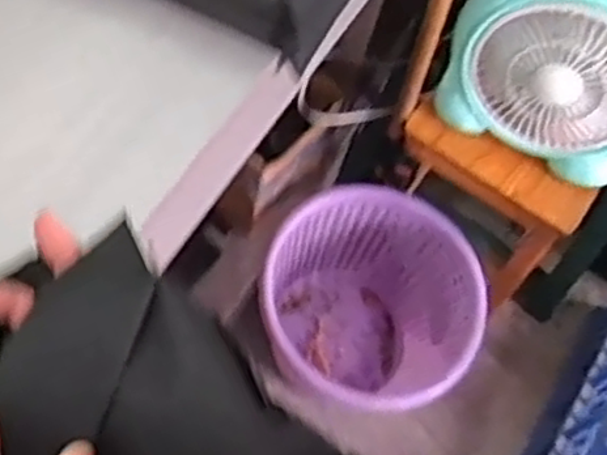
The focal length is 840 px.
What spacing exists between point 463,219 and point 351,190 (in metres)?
0.314

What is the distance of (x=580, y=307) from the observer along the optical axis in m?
1.410

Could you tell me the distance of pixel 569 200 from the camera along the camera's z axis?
0.998 meters

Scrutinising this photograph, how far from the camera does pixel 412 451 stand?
1231mm

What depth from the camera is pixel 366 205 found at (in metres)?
1.125

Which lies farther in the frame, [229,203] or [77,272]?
[229,203]

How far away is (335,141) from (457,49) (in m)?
0.289

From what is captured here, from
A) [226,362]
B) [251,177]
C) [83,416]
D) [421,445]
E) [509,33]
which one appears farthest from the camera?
[421,445]

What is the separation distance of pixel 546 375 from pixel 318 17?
89.4 centimetres

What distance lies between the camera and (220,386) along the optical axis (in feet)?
1.252

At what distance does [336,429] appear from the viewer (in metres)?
1.229

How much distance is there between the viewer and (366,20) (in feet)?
3.418

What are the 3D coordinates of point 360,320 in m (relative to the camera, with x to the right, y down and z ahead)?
(0.081, 0.137, 1.291)

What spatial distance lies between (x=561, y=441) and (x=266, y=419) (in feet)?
2.762

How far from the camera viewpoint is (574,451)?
108.8 cm

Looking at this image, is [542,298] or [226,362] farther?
[542,298]

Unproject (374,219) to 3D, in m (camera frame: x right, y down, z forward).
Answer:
(0.093, -0.013, 1.147)

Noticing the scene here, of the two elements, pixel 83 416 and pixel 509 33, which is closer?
pixel 83 416

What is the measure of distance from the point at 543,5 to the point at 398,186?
1.066 ft

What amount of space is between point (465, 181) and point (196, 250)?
0.363 m

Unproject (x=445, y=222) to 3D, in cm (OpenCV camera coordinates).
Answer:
(17.6, -0.8, 109.3)

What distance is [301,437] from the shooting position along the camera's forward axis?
1.357 feet

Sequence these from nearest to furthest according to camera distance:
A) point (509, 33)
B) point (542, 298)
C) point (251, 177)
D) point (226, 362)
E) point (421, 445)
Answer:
point (226, 362)
point (509, 33)
point (251, 177)
point (421, 445)
point (542, 298)
